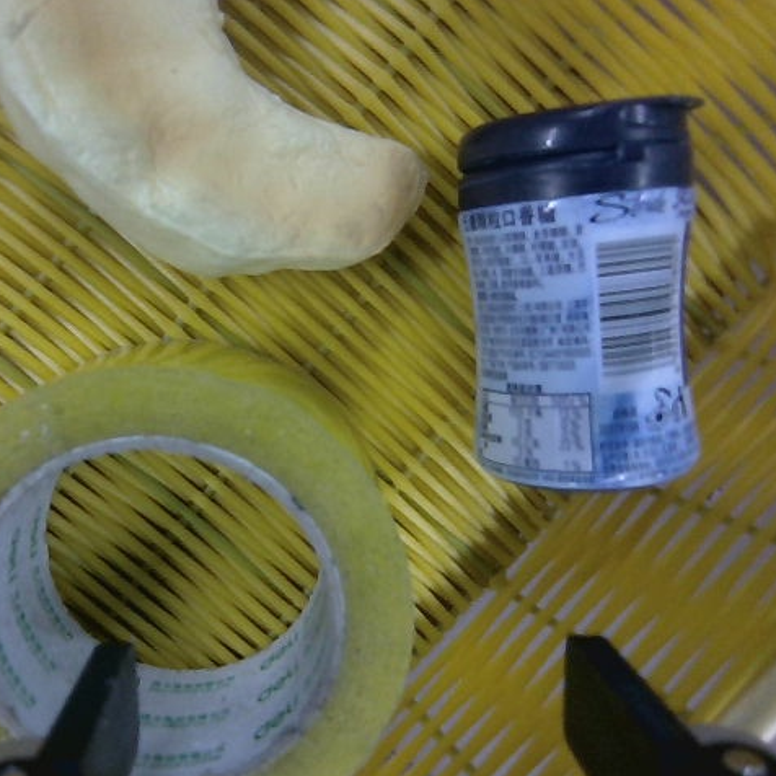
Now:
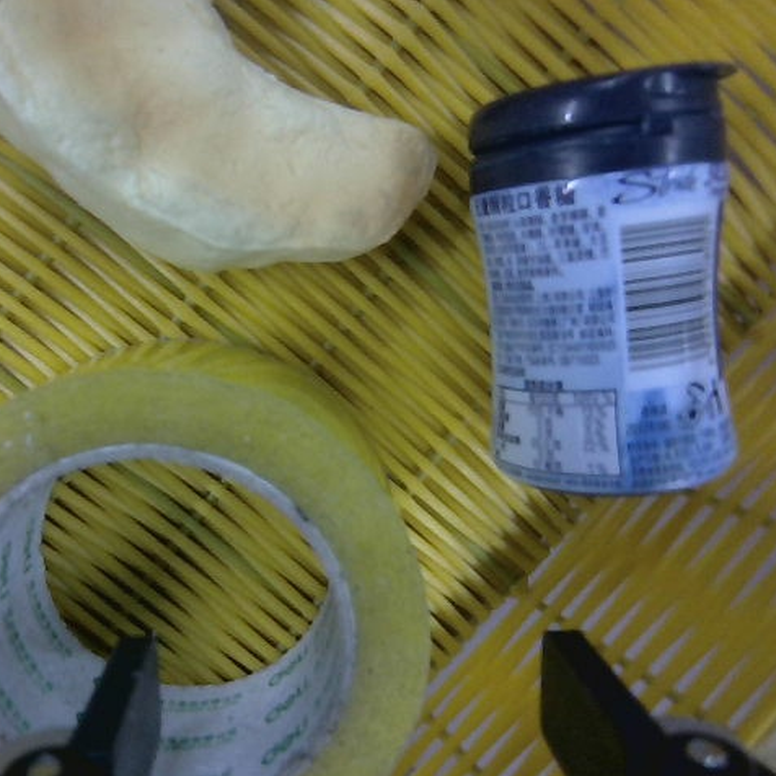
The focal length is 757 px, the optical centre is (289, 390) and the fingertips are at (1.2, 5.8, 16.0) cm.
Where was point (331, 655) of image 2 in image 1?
[321, 637]
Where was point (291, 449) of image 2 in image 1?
[288, 442]
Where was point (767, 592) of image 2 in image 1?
[725, 584]
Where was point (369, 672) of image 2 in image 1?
[356, 651]
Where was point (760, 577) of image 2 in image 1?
[719, 570]
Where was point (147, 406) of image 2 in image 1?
[156, 400]
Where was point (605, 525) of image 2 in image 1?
[579, 522]
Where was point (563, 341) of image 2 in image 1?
[542, 348]
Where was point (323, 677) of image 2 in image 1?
[313, 658]
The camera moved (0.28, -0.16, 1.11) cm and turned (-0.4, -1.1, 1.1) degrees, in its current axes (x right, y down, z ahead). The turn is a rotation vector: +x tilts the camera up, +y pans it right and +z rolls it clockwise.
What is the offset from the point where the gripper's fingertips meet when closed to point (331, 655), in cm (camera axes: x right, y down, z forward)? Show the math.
In image 1: (321, 637)
Lens distortion: small
Corrected for the turn = (321, 637) rotated by (0.4, 1.1, -1.1) degrees = (340, 631)
Parallax in y = 631 - 655 = -24 px
Pixels from centre = 631 - 390 = 241 px
Depth = (focal length * move down - pixels from centre * move ahead) / parallax = (757 * (-0.16) - 241 * 1.11) / (-24) = (-121.12 - 267.51) / (-24) = -388.63 / (-24) = 16.2 cm
Right of the camera = (x - centre x) * depth / focal length = (331 - 289) * 16.2 / 757 = 0.9 cm
Down from the camera = (y - centre y) * depth / focal length = (655 - 390) * 16.2 / 757 = 5.7 cm
From the fingertips = (right, down, depth) - fingertips = (0.9, 5.7, 16.2) - (1.2, 5.8, 16.0) = (-0.3, -0.1, 0.2) cm
Between the fingers? yes
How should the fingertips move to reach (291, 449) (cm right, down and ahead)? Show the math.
In image 1: (288, 442)
Lens distortion: small, but the point shifts too little to triangulate reliably
Estimated depth ≈ 14.2 cm
Right of the camera = (x - centre x) * depth / focal length = (291 - 289) * 14.2 / 757 = 0.0 cm
Down from the camera = (y - centre y) * depth / focal length = (449 - 390) * 14.2 / 757 = 1.1 cm
From the fingertips = (right, down, depth) - fingertips = (0.0, 1.1, 14.2) - (1.2, 5.8, 16.0) = (-1.2, -4.7, -1.8) cm
Between the fingers? no
